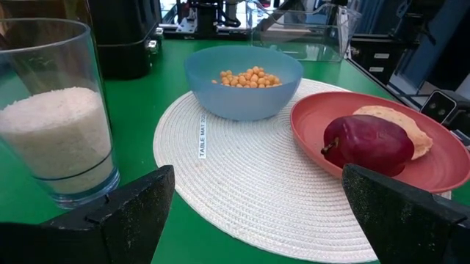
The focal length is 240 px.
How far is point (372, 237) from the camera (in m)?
0.09
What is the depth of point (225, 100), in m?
0.30
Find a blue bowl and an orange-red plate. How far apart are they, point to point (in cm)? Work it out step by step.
Blue bowl: pixel (237, 103), depth ≈ 30.3 cm
Orange-red plate: pixel (438, 172), depth ≈ 26.0 cm
Gap across the image ≈ 23.7 cm
Depth gap = 30.3 - 26.0 = 4.3 cm
Total distance = sqrt(gap across the image^2 + depth gap^2) = sqrt(23.7^2 + 4.3^2) = 24.1 cm
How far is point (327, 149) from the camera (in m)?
0.26
